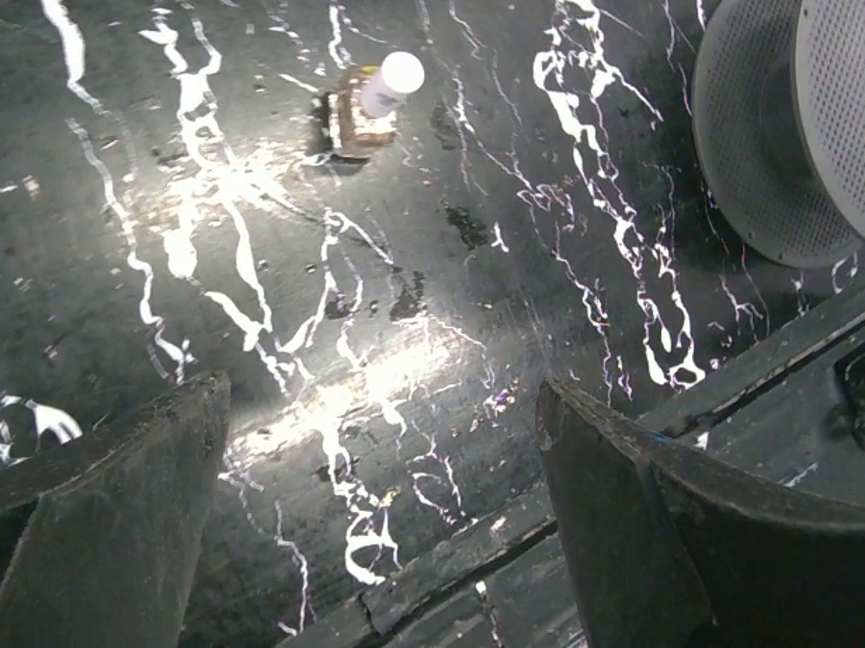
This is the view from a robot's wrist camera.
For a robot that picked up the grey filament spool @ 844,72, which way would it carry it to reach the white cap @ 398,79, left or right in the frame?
left
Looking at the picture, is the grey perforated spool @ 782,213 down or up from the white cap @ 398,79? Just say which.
down
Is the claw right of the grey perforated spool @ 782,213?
no
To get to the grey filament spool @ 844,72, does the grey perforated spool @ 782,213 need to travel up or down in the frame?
up
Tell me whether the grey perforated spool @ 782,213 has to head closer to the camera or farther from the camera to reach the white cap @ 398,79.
closer
